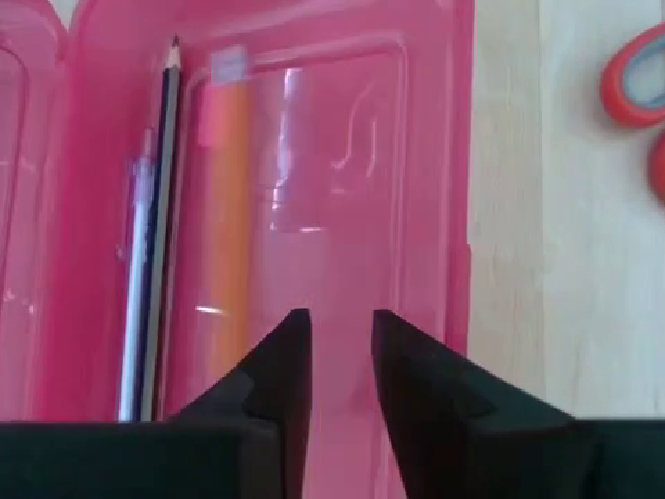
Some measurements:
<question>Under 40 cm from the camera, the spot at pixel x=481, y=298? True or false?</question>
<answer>True.</answer>
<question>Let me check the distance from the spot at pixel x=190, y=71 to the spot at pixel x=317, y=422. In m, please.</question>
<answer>~0.148 m.</answer>
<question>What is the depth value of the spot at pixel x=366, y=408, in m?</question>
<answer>~0.174 m.</answer>
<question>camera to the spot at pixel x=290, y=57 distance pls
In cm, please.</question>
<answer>~17.9 cm.</answer>
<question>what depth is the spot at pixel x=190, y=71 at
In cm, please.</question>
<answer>~17.7 cm.</answer>
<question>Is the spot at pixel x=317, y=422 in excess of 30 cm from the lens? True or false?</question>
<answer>False.</answer>
